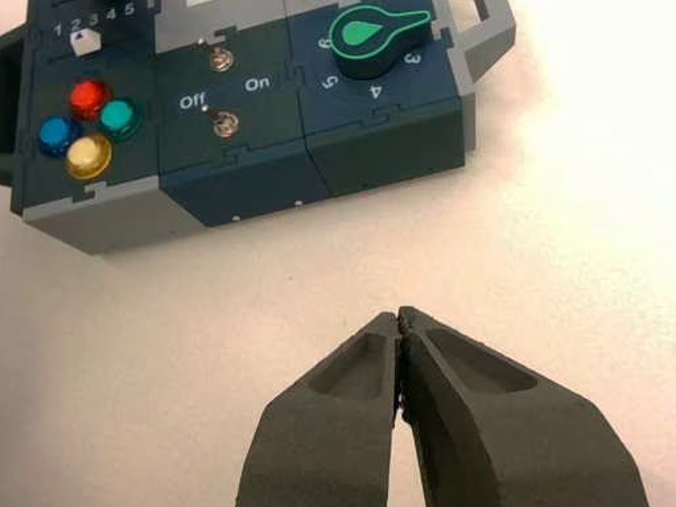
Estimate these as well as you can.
Which of the surface at [144, 176] and the surface at [622, 4] is at the front, depth-wise?
surface at [144, 176]
Which of the surface at [34, 358] and the surface at [263, 122] is at the front, depth-wise?
surface at [263, 122]
Which of the surface at [44, 206] and the surface at [225, 240] is at the front, depth-wise?
surface at [44, 206]
How far does the surface at [230, 427] lie from the point of view of this shot (cm)? Number only.
39.6
How distant is the surface at [144, 176] from the surface at [622, 4] (cm)? Number only.
38.8
